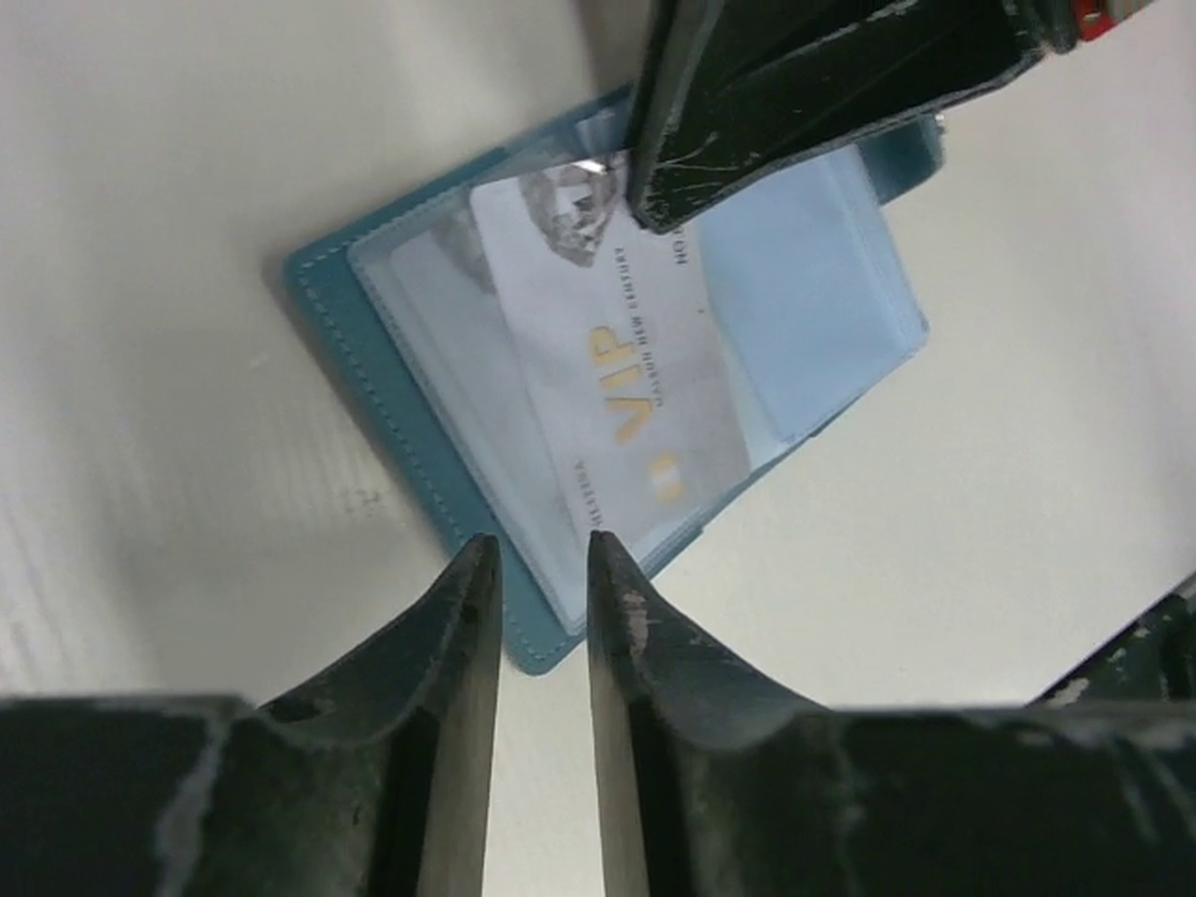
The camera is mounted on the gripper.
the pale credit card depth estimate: 7.2 inches
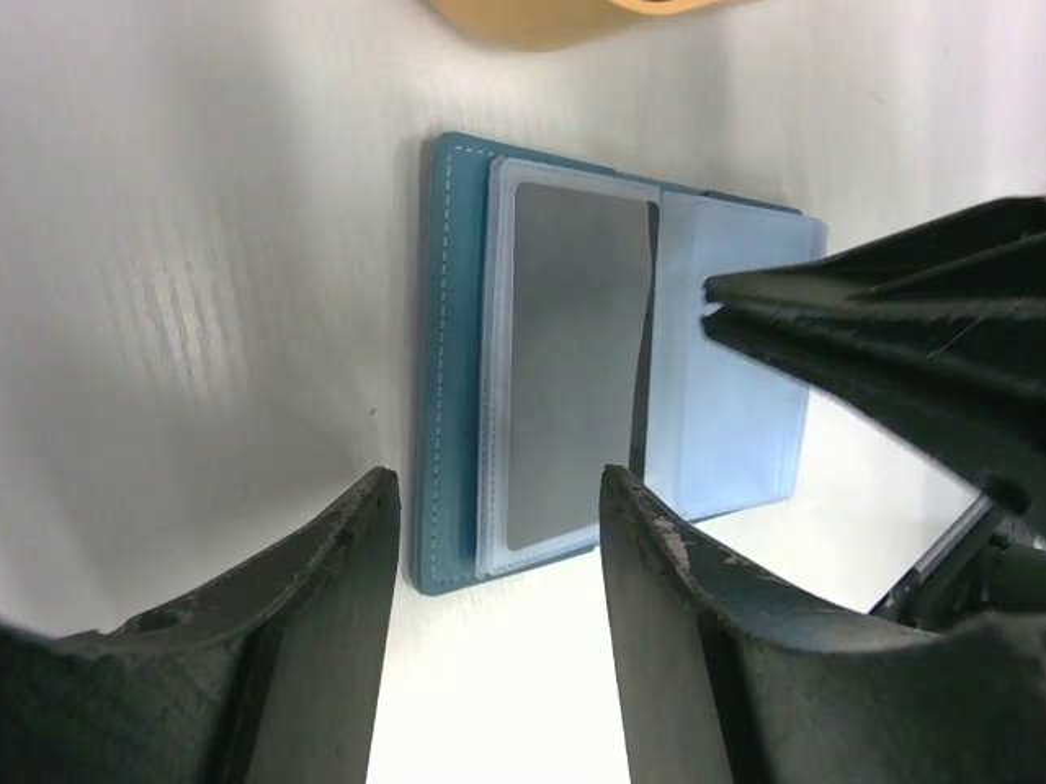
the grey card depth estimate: 6.9 inches
